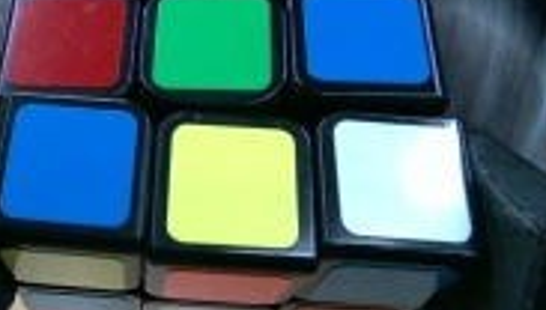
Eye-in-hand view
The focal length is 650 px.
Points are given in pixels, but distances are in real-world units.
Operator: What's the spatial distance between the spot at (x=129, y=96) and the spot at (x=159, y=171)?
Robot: 13 millimetres
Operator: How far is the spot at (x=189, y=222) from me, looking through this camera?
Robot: 79 millimetres
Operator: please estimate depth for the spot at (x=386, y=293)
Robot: 90 millimetres
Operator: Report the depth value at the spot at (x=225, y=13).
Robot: 92 millimetres
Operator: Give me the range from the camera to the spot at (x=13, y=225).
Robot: 76 millimetres
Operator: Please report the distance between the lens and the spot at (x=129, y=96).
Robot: 88 millimetres
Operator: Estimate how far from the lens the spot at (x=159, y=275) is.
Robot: 82 millimetres
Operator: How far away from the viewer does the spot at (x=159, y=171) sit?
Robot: 82 millimetres
